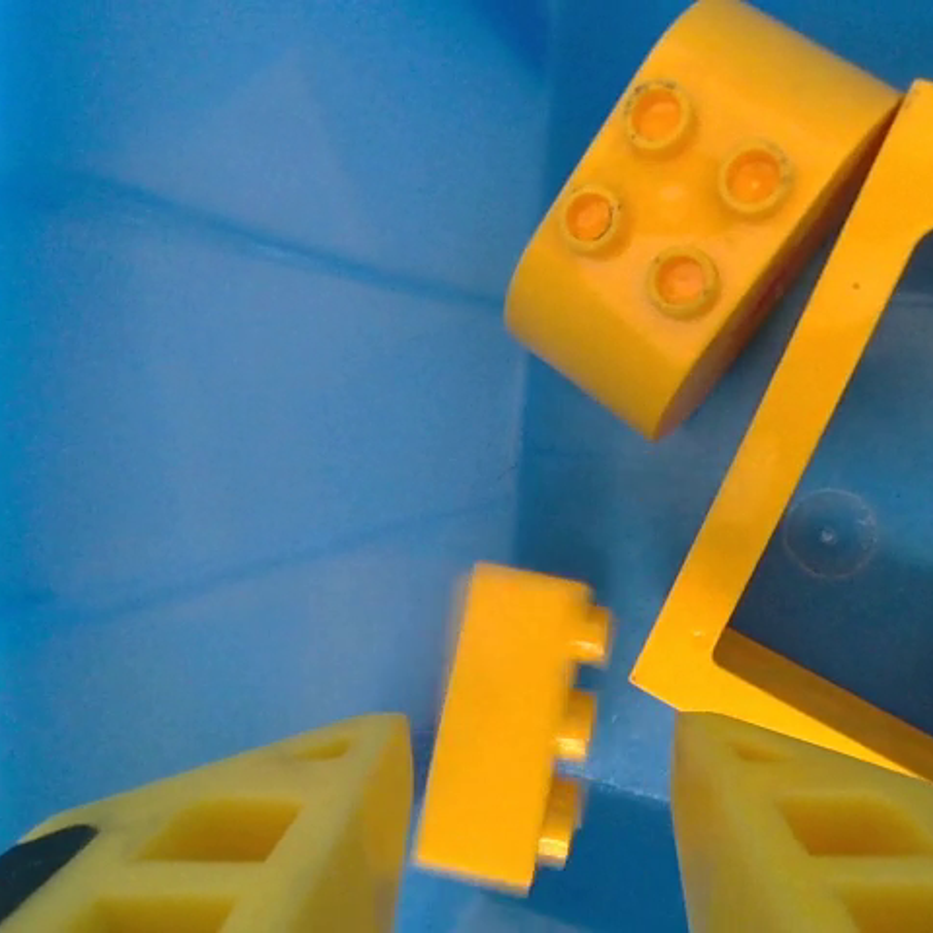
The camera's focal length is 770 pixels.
Before I do anything, I need to know how wide the blurred orange brick at column 504, row 722 is. Answer in inches. -> 1.0in.
For my depth test, please say which of the blurred orange brick at column 504, row 722 and the blue bin at column 189, row 391 is the farther object. -> The blurred orange brick.
Please determine how far apart the blue bin at column 189, row 391 and the orange square brick at column 694, row 214 are. Answer in inches. -> 2.7in.
distance camera the orange square brick at column 694, row 214
Answer in inches. -> 4.1in.
I'm curious how long the blurred orange brick at column 504, row 722 is. Answer in inches. -> 2.1in.
